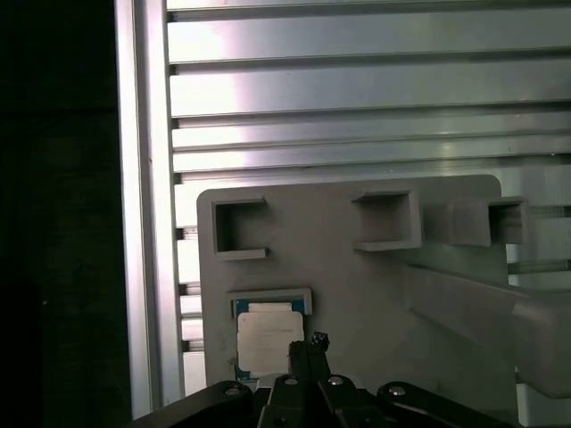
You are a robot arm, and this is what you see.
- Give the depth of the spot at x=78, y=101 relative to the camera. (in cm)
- 107.1cm
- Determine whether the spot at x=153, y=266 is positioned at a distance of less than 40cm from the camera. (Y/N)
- Y
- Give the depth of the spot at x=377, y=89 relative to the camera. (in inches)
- 10.2in
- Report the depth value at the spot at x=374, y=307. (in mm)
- 248mm
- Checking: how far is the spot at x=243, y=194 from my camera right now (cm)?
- 21.3cm
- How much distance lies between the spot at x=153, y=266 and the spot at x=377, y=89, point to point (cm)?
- 20.7cm
